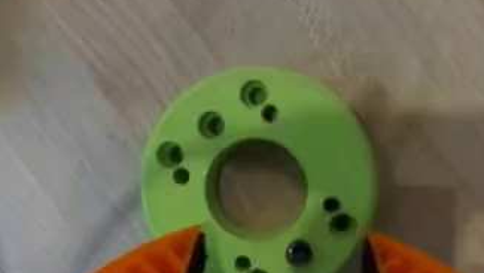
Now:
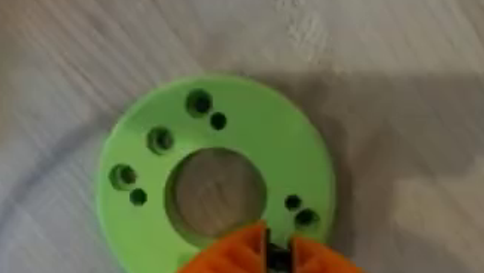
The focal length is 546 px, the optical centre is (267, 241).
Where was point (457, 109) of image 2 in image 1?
[455, 71]
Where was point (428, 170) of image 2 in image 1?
[424, 135]
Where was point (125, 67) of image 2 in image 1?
[123, 30]
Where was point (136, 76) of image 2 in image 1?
[133, 39]
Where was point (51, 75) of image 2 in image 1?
[54, 38]
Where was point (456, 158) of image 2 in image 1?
[454, 123]
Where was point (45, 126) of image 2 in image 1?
[48, 86]
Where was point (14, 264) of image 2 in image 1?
[15, 221]
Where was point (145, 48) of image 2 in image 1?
[142, 11]
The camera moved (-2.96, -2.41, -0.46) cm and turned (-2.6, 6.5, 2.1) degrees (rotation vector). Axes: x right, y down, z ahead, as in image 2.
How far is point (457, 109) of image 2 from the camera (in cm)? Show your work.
Match in image 1: (455, 71)
Lens distortion: small
Corrected for the turn = (455, 71) rotated by (2.6, -6.5, -2.1) degrees = (384, 44)
Disparity in x = 384 - 457 = -73 px
Pixels from centre = 384 - 267 = 117 px
Depth = (focal length · move right - pixels from centre · move ahead) / disparity = (546 · (-2.96) - 117 · (-0.46)) / (-73) = (-1616.16 - (-53.82)) / (-73) = -1562.34 / (-73) = 21.4 cm
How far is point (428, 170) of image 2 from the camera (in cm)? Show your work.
Match in image 1: (424, 135)
Lens distortion: small
Corrected for the turn = (424, 135) rotated by (2.6, -6.5, -2.1) degrees = (356, 108)
Disparity in x = 356 - 428 = -72 px
Pixels from centre = 356 - 267 = 89 px
Depth = (focal length · move right - pixels from centre · move ahead) / disparity = (546 · (-2.96) - 89 · (-0.46)) / (-72) = (-1616.16 - (-40.94)) / (-72) = -1575.22 / (-72) = 21.9 cm
